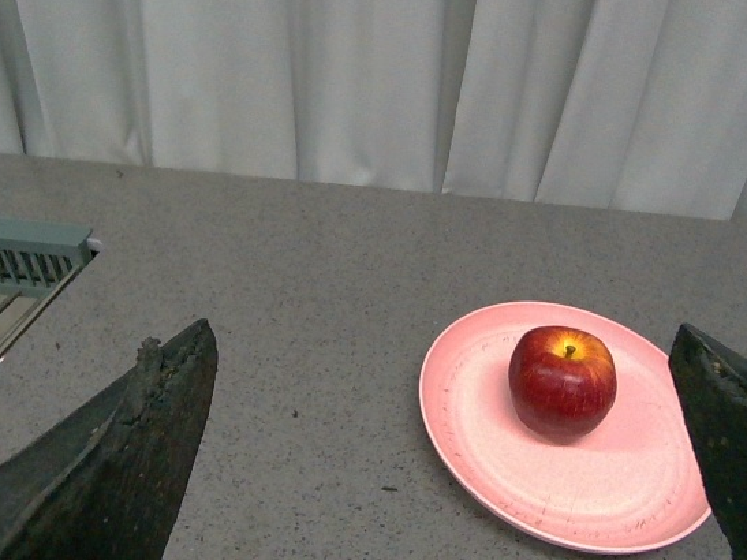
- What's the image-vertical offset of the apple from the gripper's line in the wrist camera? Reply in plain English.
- Go 20.6 centimetres down.
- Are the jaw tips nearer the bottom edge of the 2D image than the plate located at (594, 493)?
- No.
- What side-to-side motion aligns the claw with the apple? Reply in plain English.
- Probably 11.2 centimetres to the right.
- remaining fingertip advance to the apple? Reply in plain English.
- 20.0 centimetres forward.
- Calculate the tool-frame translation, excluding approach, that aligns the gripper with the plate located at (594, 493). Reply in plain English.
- I'd say 13.3 centimetres to the right and 27.4 centimetres down.
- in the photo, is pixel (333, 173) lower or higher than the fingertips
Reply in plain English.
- In the photo, pixel (333, 173) appears higher than the fingertips.
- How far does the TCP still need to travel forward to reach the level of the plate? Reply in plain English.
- The plate: 15.9 centimetres.
